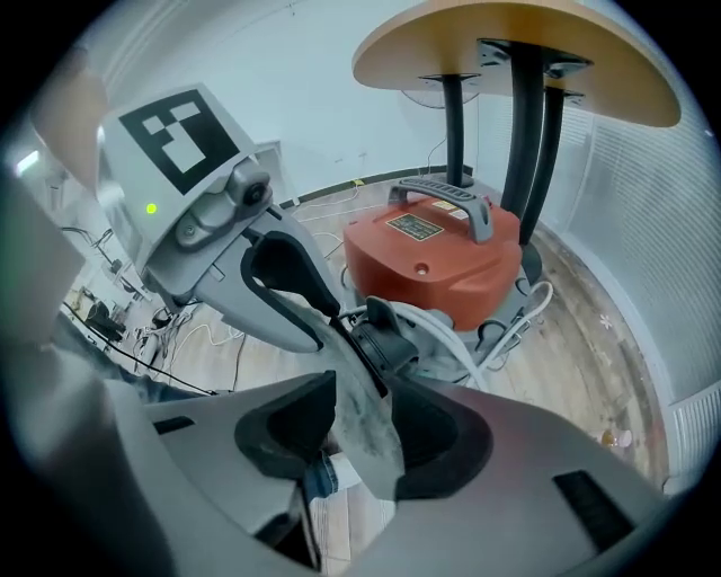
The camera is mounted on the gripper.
Guess how far the spot at (x=321, y=300) is from the lens. 14.3 cm
Along the viewing direction, how far away is the spot at (x=462, y=158)? 57.4 cm
The spot at (x=367, y=357) — depth? 14.4 cm
Identify whichever of the spot at (x=294, y=221) and the spot at (x=206, y=285) lies farther from the camera. the spot at (x=294, y=221)
From this vantage point, how far off is the spot at (x=421, y=300)? 14.4 cm
What depth would a depth sensor at the camera report for the spot at (x=475, y=268)? 13.4 cm
